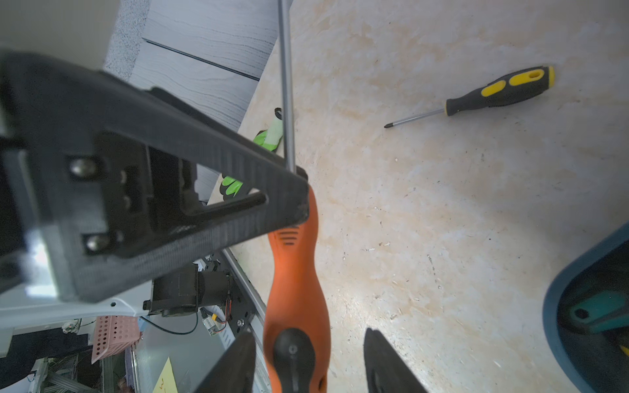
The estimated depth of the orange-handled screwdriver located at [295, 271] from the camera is 95 millimeters.
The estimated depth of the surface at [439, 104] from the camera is 265 millimeters.
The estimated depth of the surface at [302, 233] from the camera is 94 millimeters.
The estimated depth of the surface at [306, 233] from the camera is 94 millimeters.
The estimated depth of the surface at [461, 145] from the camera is 243 millimeters.
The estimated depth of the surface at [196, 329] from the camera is 514 millimeters.
